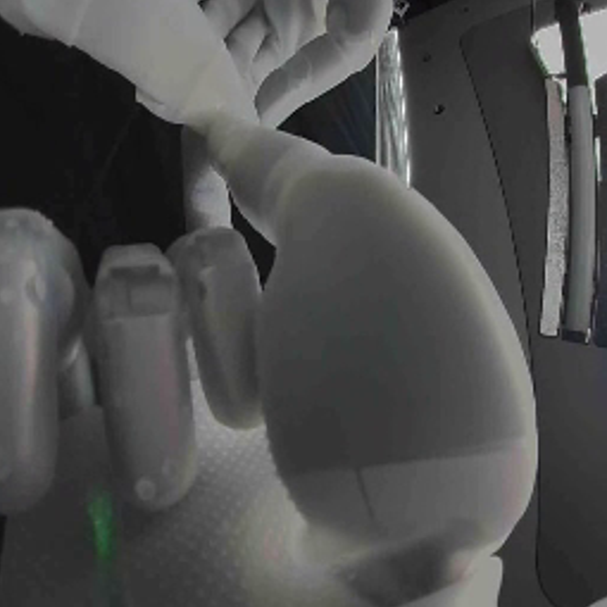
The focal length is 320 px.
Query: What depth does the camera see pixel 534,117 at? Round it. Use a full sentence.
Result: Pixel 534,117 has a depth from the camera of 152 centimeters.
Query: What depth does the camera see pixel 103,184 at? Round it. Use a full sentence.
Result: Pixel 103,184 has a depth from the camera of 51 centimeters.
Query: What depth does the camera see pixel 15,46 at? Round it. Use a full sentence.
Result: Pixel 15,46 has a depth from the camera of 32 centimeters.
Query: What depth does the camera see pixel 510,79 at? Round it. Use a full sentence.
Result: Pixel 510,79 has a depth from the camera of 168 centimeters.
